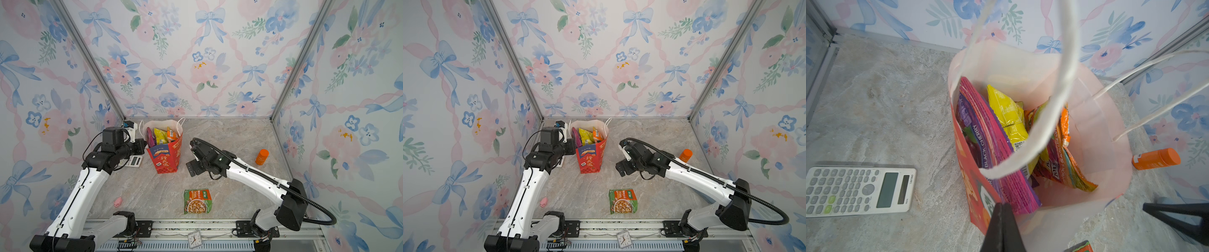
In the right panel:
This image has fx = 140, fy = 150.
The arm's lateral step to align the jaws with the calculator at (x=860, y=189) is 10.5 in left.
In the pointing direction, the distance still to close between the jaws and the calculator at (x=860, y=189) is 5.1 in.
